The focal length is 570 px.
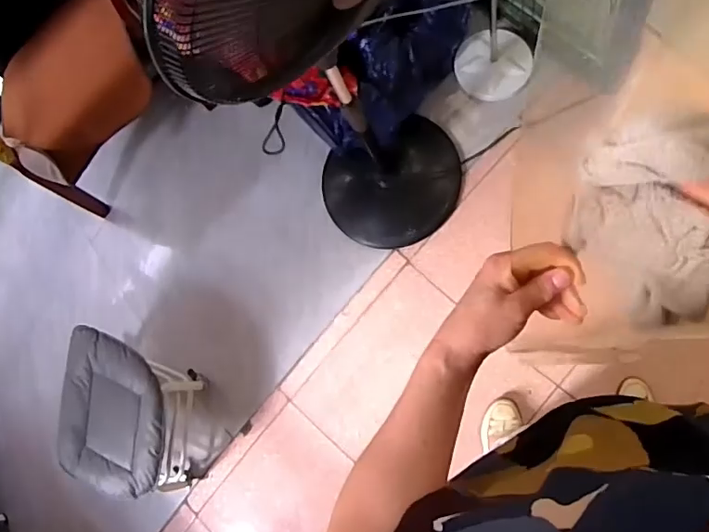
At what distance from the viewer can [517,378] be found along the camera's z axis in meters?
1.367

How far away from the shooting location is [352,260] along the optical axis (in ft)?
5.126

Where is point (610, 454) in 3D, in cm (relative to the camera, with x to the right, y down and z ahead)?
(17.4, 14.4, 37.2)

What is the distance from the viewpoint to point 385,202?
5.102 ft

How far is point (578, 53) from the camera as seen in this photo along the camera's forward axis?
1249 millimetres

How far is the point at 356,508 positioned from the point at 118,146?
162.7 centimetres

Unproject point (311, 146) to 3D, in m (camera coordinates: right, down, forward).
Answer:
(-0.132, -0.329, 1.617)

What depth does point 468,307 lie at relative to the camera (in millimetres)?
460

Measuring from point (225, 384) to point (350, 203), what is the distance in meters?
0.640

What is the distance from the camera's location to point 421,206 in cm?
150.8

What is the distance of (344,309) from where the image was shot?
1559mm

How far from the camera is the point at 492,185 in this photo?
1.436 meters

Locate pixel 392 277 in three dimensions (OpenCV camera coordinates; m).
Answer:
(0.101, 0.028, 1.515)

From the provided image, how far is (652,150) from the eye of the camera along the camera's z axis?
32.9 cm
